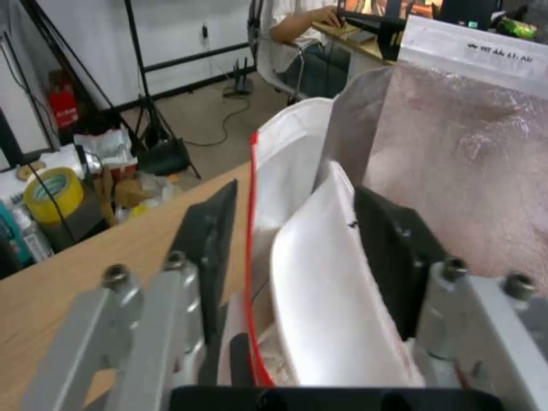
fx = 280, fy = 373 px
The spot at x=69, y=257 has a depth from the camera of 51.3 cm.
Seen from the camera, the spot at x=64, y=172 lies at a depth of 78.4 cm.
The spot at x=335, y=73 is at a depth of 159.9 cm.
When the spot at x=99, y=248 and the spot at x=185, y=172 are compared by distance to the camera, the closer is the spot at x=99, y=248.
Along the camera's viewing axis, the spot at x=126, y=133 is 170.6 cm out.
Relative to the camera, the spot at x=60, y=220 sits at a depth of 72.7 cm.
